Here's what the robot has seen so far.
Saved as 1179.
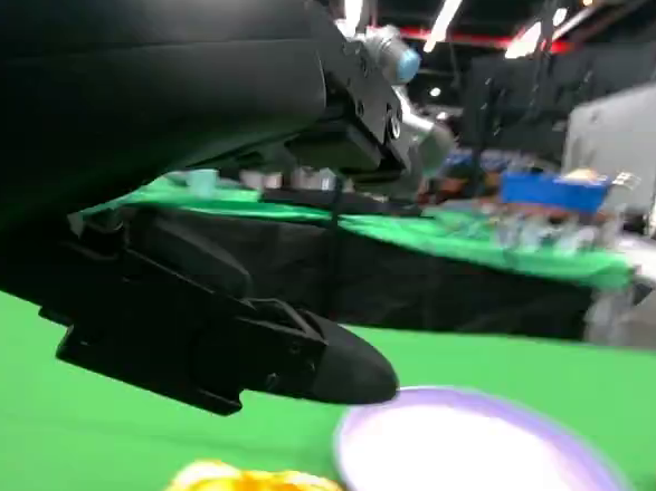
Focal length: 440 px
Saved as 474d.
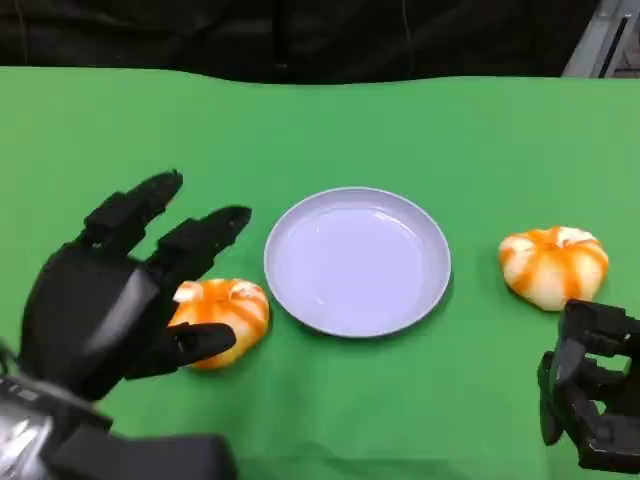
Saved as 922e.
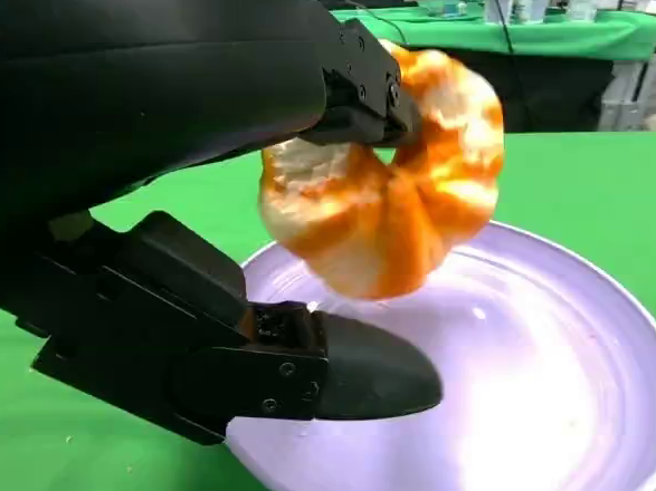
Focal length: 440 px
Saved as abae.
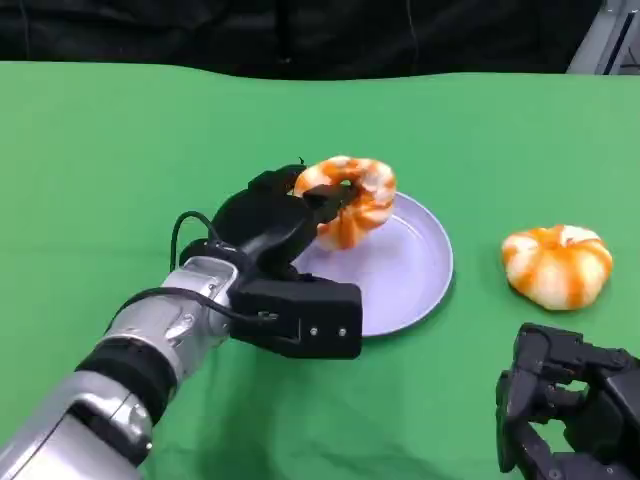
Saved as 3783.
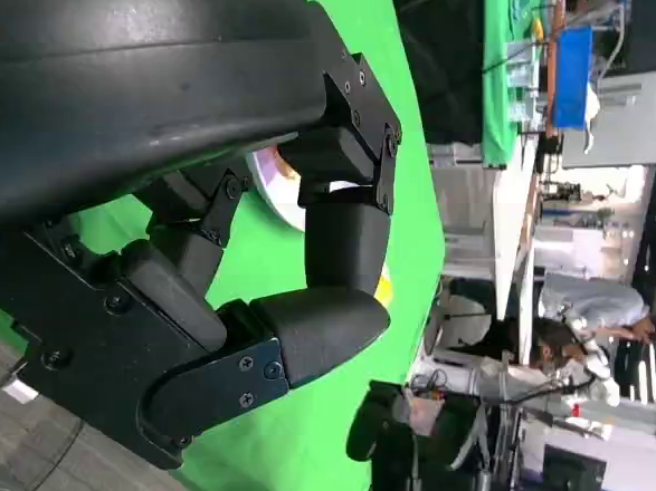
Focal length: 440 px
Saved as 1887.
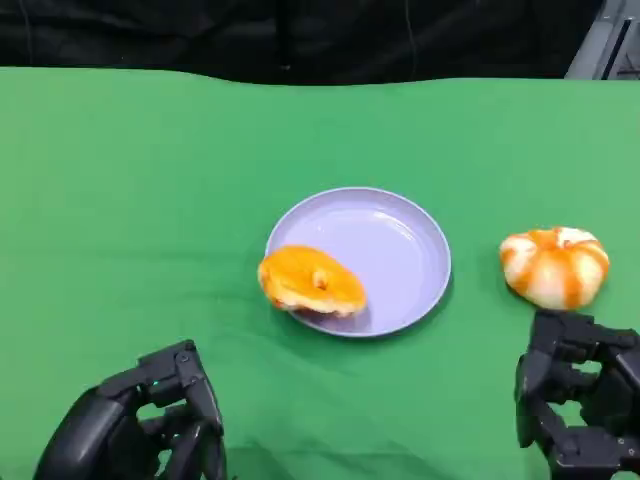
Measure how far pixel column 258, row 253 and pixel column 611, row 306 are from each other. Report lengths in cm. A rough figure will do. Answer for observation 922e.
Roughly 18 cm.
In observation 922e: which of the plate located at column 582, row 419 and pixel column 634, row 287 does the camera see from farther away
Pixel column 634, row 287.
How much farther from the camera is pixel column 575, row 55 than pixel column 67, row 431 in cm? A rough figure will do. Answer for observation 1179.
Roughly 192 cm.
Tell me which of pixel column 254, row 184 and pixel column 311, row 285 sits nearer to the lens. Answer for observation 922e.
Pixel column 311, row 285.
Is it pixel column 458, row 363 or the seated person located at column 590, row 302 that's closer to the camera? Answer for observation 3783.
The seated person located at column 590, row 302.
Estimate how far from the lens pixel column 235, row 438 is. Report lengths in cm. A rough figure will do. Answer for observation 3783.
Roughly 37 cm.
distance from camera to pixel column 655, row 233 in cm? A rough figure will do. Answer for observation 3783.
Roughly 412 cm.
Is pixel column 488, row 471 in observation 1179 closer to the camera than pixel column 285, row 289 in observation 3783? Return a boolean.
True
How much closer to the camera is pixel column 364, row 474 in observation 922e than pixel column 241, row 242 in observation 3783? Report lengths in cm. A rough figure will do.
20 cm.
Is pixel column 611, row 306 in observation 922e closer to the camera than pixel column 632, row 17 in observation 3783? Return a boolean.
True
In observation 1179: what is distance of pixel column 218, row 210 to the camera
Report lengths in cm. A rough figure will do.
Roughly 102 cm.
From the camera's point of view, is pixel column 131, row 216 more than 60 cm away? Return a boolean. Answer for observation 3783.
False
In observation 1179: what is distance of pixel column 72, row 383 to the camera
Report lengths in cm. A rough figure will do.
Roughly 41 cm.
